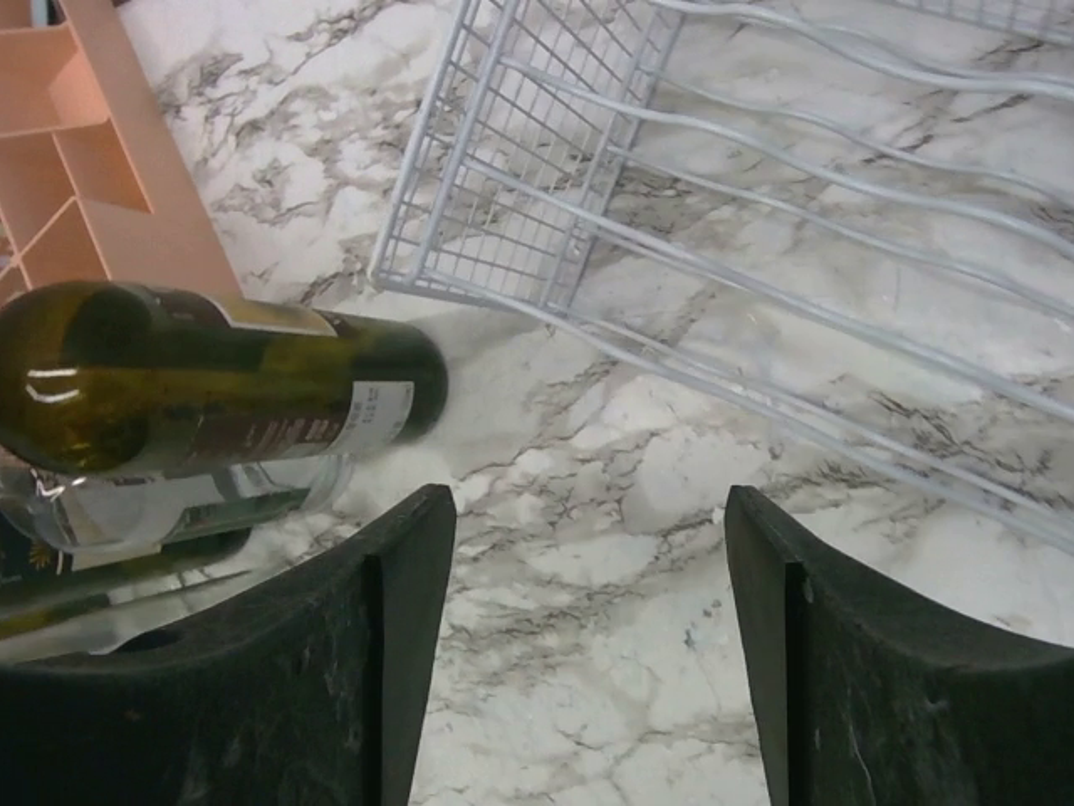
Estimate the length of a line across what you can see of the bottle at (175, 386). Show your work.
Real span ≈ 6.9 cm
Endpoints: (175, 291), (175, 471)
Apparent span = 471 - 291 = 180 px
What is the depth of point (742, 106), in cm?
35.0
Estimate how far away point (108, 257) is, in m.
0.404
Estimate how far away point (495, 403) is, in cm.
41.0
